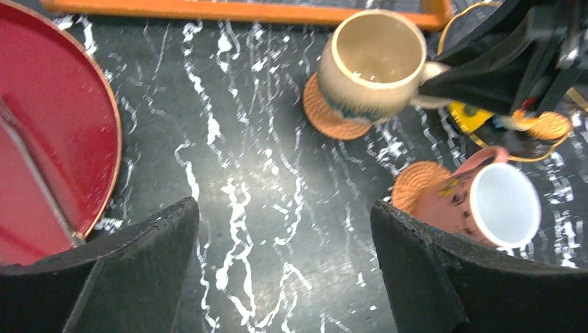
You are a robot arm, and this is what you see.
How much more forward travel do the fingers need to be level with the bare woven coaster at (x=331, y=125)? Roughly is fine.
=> 194 mm
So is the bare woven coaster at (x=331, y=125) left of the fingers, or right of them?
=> right
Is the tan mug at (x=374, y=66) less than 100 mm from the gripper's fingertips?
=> no
